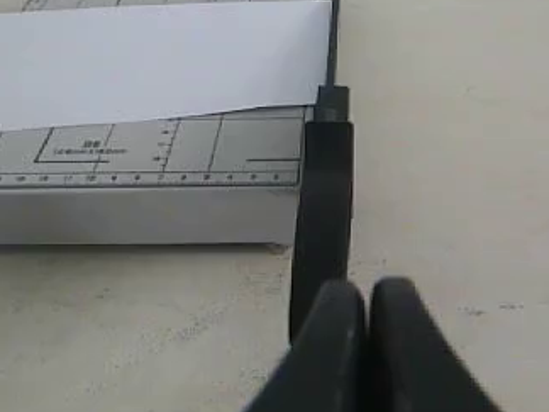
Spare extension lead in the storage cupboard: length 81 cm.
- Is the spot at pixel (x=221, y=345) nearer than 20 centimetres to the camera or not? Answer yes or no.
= no
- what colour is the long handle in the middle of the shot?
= The handle is black.
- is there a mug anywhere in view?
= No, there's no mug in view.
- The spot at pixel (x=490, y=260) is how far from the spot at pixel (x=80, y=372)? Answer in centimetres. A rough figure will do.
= 17
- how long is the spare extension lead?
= 81 cm
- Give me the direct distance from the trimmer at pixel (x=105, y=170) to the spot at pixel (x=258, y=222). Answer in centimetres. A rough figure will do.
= 7
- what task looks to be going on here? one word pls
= Cutting
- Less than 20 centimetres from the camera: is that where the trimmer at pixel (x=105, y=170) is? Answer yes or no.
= no
